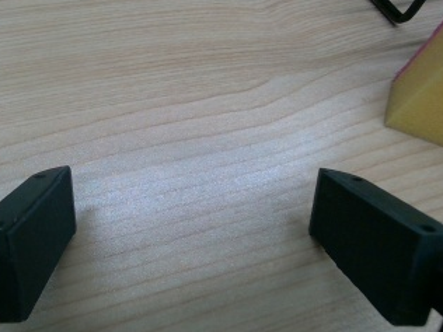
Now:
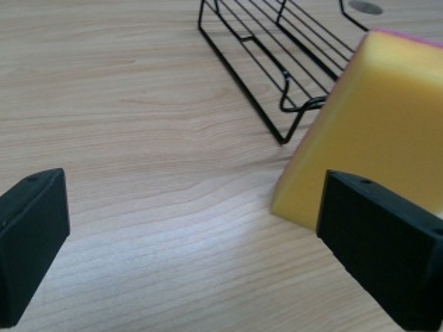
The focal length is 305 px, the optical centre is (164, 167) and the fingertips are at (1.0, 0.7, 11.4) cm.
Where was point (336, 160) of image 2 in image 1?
out of view
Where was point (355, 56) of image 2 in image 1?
out of view
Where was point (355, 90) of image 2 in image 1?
out of view
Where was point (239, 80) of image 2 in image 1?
out of view
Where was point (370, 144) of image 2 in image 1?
out of view
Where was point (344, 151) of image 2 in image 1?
out of view
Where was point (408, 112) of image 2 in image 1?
out of view
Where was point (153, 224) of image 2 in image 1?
[200, 142]
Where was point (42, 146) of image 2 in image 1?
[35, 34]
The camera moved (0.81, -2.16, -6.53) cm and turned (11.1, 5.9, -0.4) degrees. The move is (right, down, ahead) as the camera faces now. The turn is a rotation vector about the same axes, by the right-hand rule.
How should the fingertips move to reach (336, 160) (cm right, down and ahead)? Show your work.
Same point in image 1: out of view, so can't triangulate
Depth ≈ 15.1 cm
Right of the camera = (x - centre x) * depth / focal length = (336 - 164) * 15.1 / 305 = 8.5 cm
Down from the camera = (y - centre y) * depth / focal length = (160 - 167) * 15.1 / 305 = -0.3 cm
From the fingertips = (right, down, depth) - fingertips = (8.5, -0.3, 15.1) - (1.0, 0.7, 11.4) = (7.5, -1.0, 3.7) cm
Between the fingers? no
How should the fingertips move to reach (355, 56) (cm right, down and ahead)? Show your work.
Same point in image 1: out of view, so can't triangulate
Depth ≈ 12.9 cm
Right of the camera = (x - centre x) * depth / focal length = (355 - 164) * 12.9 / 305 = 8.1 cm
Down from the camera = (y - centre y) * depth / focal length = (56 - 167) * 12.9 / 305 = -4.7 cm
From the fingertips = (right, down, depth) - fingertips = (8.1, -4.7, 12.9) - (1.0, 0.7, 11.4) = (7.1, -5.4, 1.5) cm
Between the fingers? no
